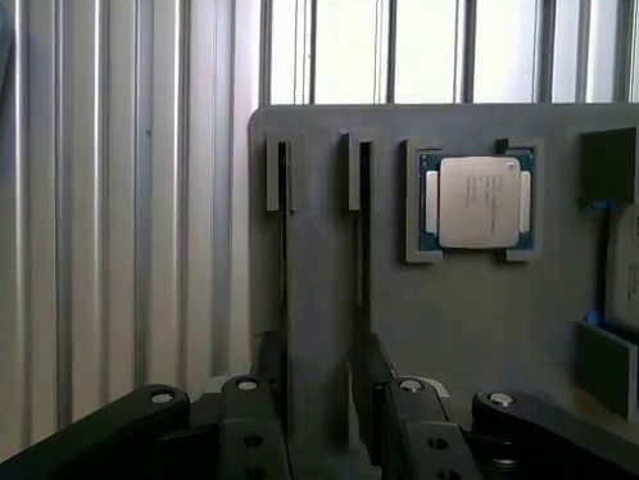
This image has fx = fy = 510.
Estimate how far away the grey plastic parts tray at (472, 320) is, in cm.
25.4
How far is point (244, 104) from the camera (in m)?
0.254
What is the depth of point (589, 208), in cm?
24.6
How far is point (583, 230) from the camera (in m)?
0.247
